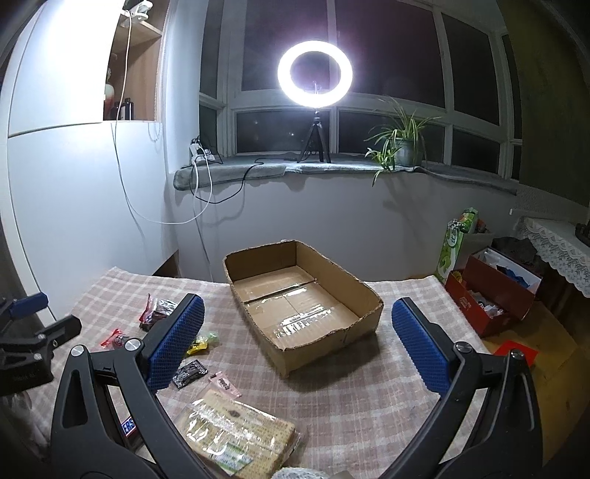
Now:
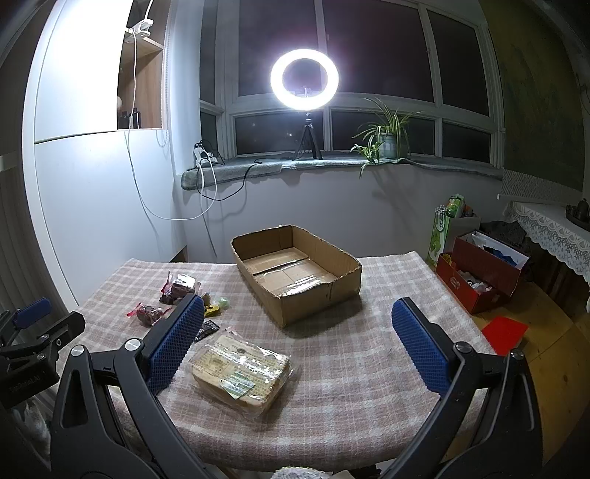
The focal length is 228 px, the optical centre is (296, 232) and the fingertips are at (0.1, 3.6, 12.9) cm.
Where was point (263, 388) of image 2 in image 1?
[262, 464]
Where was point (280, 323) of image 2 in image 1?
[281, 372]
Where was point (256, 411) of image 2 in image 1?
out of view
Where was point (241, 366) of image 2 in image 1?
[235, 435]
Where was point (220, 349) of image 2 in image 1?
[208, 413]
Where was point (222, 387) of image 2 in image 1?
[214, 460]
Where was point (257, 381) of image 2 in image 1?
[256, 455]
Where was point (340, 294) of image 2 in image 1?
[355, 336]
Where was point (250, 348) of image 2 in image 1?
[246, 411]
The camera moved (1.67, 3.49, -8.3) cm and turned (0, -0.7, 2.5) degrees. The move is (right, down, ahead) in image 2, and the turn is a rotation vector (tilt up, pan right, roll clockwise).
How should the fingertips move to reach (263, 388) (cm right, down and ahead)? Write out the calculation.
In image 1: (262, 464)
Lens distortion: too large to triangulate
Estimated depth ≈ 19.7 cm
Right of the camera ≈ -3.5 cm
Down from the camera ≈ 16.5 cm
Offset = (right, down, depth) - fingertips = (-3.5, 16.5, 19.7) - (0.1, 3.6, 12.9) = (-3.6, 12.9, 6.8) cm
Between the fingers? no
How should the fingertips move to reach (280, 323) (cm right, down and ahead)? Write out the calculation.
In image 1: (281, 372)
Lens distortion: too large to triangulate
Estimated depth ≈ 32.4 cm
Right of the camera ≈ -2.5 cm
Down from the camera ≈ 13.7 cm
Offset = (right, down, depth) - fingertips = (-2.5, 13.7, 32.4) - (0.1, 3.6, 12.9) = (-2.6, 10.1, 19.5) cm
Between the fingers? no
